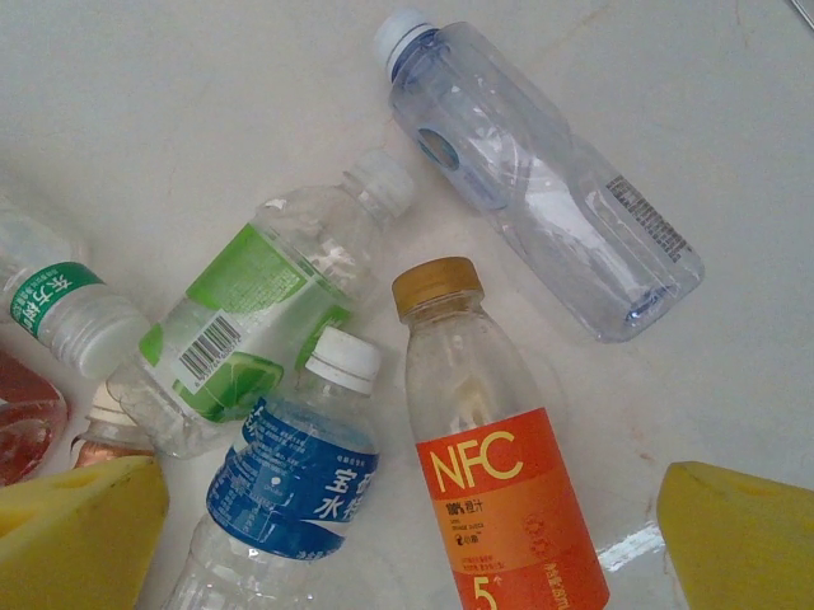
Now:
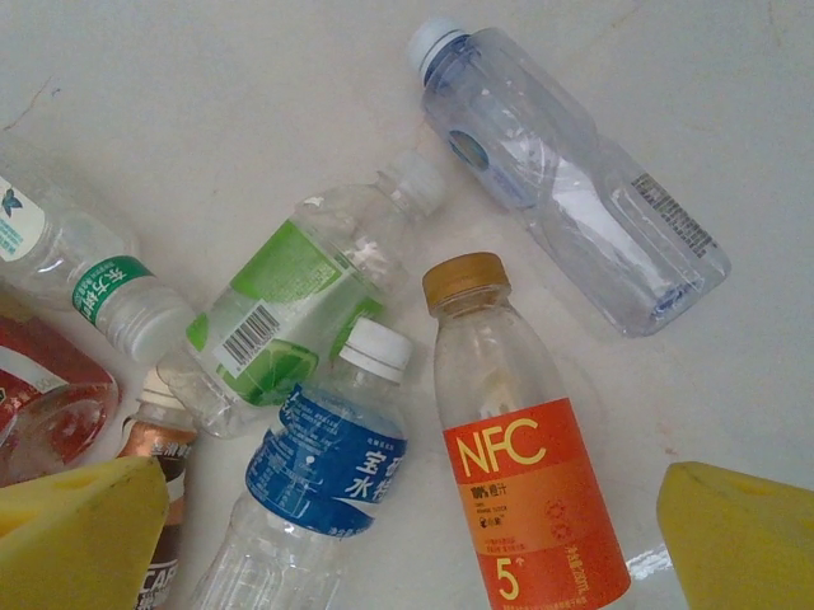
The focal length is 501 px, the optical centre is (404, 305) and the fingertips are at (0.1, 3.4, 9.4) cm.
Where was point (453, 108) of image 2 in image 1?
[422, 105]
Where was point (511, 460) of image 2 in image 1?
[487, 475]
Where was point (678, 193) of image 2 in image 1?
[652, 196]
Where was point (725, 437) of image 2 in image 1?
[699, 441]
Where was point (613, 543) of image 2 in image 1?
[592, 555]
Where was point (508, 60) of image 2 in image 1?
[478, 56]
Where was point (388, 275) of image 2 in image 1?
[356, 280]
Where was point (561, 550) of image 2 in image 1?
[540, 567]
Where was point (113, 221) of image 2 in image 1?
[57, 224]
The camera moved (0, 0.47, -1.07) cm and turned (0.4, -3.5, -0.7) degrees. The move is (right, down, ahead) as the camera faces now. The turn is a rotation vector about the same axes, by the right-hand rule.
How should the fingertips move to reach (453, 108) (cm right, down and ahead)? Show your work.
Same point in image 1: (422, 105)
Lens distortion: small
Without the rotation = (422, 105) rotated by (-0.4, 3.5, 0.7) degrees = (455, 109)
Parallax in x = 455 - 453 = 2 px, too small to triangulate
Estimated depth ≈ 23.8 cm
Right of the camera = (x - centre x) · depth / focal length = (453 - 404) · 23.8 / 501 = 2.3 cm
Down from the camera = (y - centre y) · depth / focal length = (108 - 305) · 23.8 / 501 = -9.4 cm
Offset = (right, down, depth) - fingertips = (2.3, -9.4, 23.8) - (0.1, 3.4, 9.4) = (2.2, -12.8, 14.4) cm
Between the fingers? no
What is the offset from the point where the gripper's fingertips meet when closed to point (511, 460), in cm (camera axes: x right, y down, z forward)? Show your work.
Same point in image 1: (487, 475)
Lens distortion: small
Without the rotation = (487, 475) rotated by (-0.4, 3.5, 0.7) degrees = (517, 482)
Parallax in y = 482 - 460 = 22 px
Pixels from centre = 482 - 305 = 177 px
Depth = (focal length · move down - pixels from centre · move ahead) / parallax = (501 · 0.47 - 177 · (-1.07)) / 22 = (235.47 - (-189.39)) / 22 = 424.86 / 22 = 19.3 cm
Right of the camera = (x - centre x) · depth / focal length = (511 - 404) · 19.3 / 501 = 4.1 cm
Down from the camera = (y - centre y) · depth / focal length = (460 - 305) · 19.3 / 501 = 6.0 cm
Offset = (right, down, depth) - fingertips = (4.1, 6.0, 19.3) - (0.1, 3.4, 9.4) = (4.0, 2.6, 9.9) cm
Between the fingers? no
